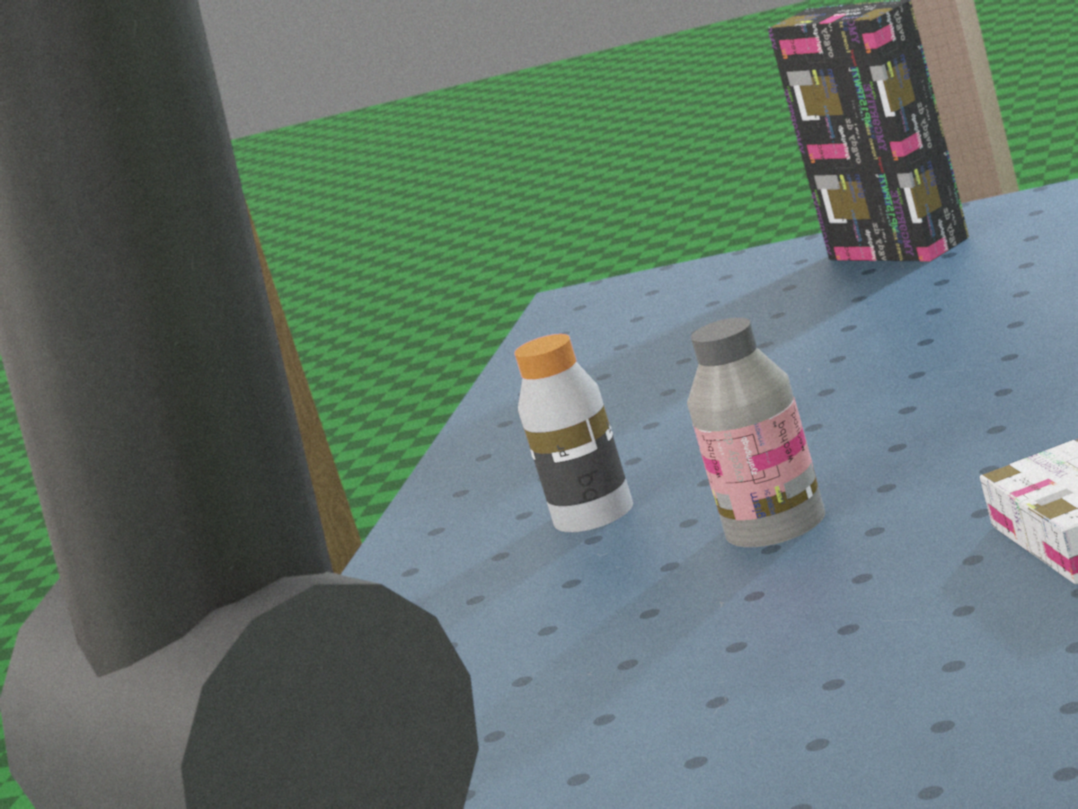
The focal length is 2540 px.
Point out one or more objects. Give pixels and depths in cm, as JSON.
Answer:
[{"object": "box", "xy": [870, 131], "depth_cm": 158.7}]

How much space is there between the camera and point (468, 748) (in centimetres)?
79.6

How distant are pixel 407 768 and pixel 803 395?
0.69 metres

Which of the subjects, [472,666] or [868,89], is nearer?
[472,666]

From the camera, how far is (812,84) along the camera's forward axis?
1606 millimetres

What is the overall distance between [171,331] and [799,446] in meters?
0.56

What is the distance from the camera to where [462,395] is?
3758 millimetres

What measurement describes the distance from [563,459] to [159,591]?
1.906ft

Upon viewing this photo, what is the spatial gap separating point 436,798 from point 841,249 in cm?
91.8

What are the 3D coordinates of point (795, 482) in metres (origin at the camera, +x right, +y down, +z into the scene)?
(0.125, 0.038, 1.240)

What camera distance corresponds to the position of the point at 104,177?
28.62 inches

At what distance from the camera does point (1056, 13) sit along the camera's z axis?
4967 mm

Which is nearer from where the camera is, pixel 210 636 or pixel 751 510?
pixel 210 636

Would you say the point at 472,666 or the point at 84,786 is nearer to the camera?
the point at 84,786

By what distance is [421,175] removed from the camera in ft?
17.24

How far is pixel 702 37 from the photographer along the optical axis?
18.917 feet

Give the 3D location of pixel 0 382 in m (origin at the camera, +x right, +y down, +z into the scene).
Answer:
(-0.987, -0.040, 4.648)

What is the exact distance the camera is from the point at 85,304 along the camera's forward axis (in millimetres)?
735
